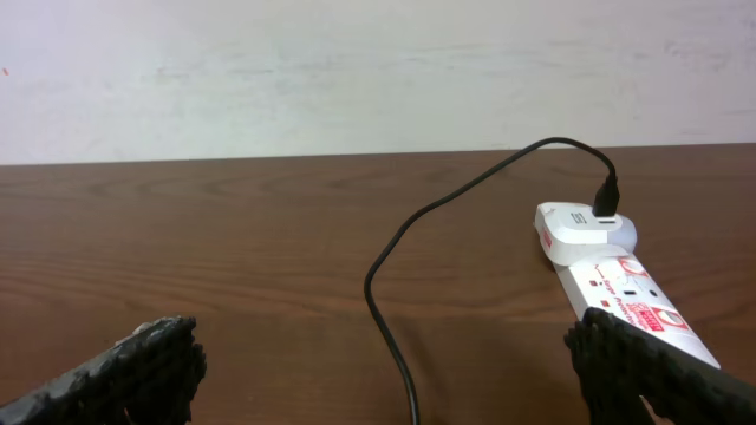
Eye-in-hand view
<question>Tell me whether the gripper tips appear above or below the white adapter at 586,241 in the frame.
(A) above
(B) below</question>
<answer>(B)</answer>
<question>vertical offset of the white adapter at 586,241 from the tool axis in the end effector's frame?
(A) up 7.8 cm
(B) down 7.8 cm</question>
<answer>(B)</answer>
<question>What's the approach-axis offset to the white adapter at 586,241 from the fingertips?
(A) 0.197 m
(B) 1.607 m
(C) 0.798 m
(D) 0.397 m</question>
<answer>(A)</answer>
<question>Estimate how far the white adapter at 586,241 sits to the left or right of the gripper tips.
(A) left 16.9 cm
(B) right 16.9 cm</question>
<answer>(B)</answer>
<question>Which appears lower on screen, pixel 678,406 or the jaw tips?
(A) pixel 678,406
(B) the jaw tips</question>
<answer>(A)</answer>
